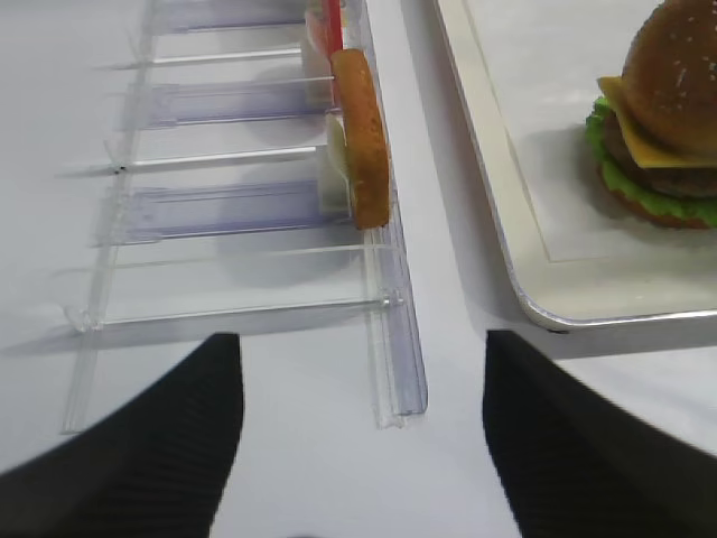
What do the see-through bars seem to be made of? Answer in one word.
Plastic
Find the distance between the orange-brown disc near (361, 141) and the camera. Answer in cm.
27.8 centimetres
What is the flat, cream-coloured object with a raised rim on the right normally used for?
It is normally used for holding or carrying food and other items.
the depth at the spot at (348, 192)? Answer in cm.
31.8 centimetres
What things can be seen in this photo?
There is a clear rack holding thin coloured items, a burger on a pale tray, and two dark gripper fingers on a white surface.
